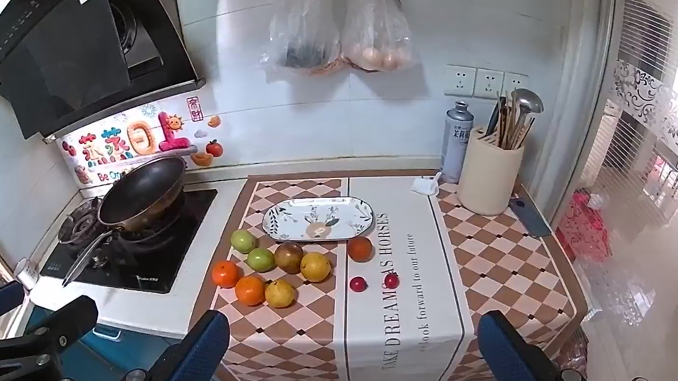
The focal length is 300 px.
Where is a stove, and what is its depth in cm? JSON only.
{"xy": [143, 261], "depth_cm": 65.9}
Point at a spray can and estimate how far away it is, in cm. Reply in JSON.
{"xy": [458, 124], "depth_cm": 73.0}
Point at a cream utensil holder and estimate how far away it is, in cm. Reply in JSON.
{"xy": [490, 169], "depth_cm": 66.0}
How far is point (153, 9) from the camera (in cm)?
40.6
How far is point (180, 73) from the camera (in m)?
0.59
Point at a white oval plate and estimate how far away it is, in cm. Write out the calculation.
Location: (302, 218)
Edge pixels: (262, 221), (373, 217)
Span in pixels = √((373 − 262)² + (221 − 217)²) = 111 px
Actual span ≈ 27.8 cm
Distance from the camera = focal length × actual span ÷ span in pixels = 300 × 27.8 ÷ 111 = 75.1 cm
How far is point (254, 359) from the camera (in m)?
0.56
